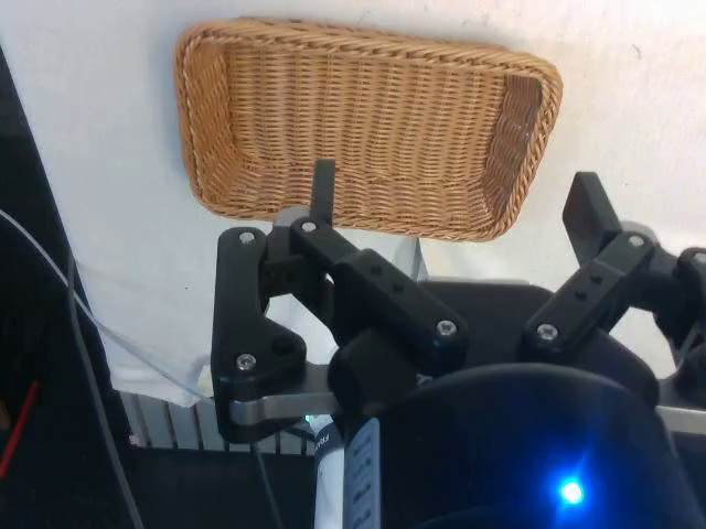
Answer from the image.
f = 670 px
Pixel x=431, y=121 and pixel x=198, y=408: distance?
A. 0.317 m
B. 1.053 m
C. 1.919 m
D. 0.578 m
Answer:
D.
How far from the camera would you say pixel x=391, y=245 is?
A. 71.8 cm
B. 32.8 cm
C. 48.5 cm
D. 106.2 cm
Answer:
A.
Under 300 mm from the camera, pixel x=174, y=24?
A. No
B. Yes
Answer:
A.
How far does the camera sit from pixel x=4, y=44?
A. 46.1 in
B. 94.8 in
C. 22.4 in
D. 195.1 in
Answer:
C.
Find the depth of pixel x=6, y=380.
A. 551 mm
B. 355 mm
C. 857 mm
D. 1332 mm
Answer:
D.
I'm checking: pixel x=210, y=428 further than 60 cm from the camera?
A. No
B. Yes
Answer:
B.
